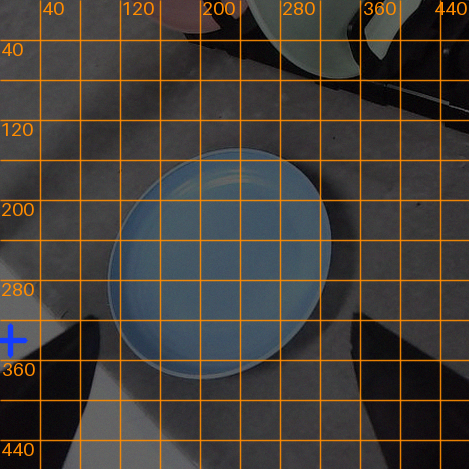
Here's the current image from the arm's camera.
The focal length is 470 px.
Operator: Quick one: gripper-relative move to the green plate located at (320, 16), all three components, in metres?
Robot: right 0.080, then up 0.086, then forward 0.324
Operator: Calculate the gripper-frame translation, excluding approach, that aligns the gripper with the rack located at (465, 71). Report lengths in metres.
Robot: right 0.183, then up 0.045
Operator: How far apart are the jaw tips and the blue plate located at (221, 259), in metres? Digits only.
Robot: 0.275
